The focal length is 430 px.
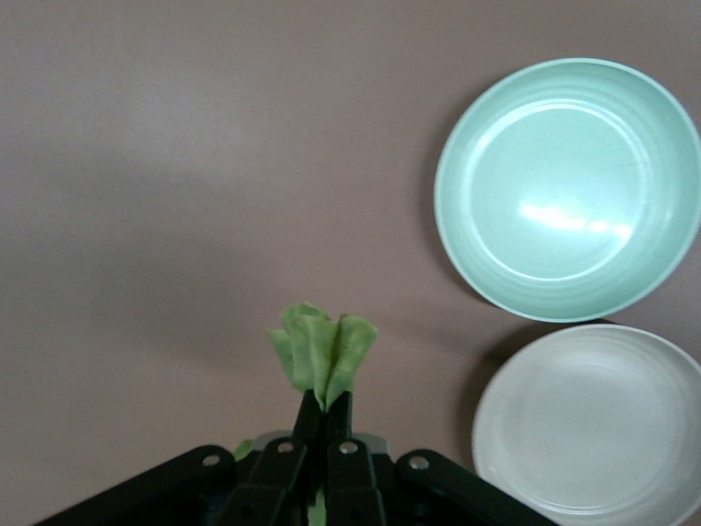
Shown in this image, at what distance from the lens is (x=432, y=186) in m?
0.353

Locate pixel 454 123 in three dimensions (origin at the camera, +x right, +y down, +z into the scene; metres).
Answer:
(0.082, -0.118, 0.345)

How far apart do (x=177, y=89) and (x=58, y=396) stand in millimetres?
311

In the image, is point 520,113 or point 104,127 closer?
point 520,113

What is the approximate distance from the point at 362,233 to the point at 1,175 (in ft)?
1.082

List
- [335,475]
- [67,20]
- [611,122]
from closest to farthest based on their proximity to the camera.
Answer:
[335,475] → [611,122] → [67,20]

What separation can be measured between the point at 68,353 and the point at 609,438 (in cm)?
49.6

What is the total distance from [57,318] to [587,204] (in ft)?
1.577

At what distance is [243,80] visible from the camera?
0.353 metres

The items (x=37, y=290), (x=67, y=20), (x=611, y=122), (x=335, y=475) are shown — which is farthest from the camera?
(x=37, y=290)

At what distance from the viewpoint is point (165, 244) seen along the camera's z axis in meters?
0.377

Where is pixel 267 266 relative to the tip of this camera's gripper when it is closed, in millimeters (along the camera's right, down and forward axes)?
(-65, -63, 208)

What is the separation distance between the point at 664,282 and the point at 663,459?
0.485 ft

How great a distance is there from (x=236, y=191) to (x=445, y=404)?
0.262 meters

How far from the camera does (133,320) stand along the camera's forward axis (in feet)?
1.277

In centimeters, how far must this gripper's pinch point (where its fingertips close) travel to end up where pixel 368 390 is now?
22.3

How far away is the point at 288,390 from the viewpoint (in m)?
0.387

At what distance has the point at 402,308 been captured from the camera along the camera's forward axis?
36.9cm

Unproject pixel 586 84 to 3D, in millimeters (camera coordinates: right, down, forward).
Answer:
(178, -140, 322)

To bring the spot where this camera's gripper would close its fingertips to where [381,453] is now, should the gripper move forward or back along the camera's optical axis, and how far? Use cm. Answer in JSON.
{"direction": "back", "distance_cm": 3.9}

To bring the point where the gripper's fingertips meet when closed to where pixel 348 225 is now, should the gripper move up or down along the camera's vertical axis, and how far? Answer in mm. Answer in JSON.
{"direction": "up", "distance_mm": 99}

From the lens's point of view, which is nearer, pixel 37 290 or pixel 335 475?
pixel 335 475

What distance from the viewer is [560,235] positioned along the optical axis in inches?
13.62

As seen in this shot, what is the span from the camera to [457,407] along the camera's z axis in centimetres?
37.6

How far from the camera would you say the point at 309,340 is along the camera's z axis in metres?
0.154

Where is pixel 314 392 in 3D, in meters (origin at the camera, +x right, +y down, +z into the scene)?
(-0.014, 0.044, 0.151)

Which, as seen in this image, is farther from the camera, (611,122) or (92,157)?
(92,157)
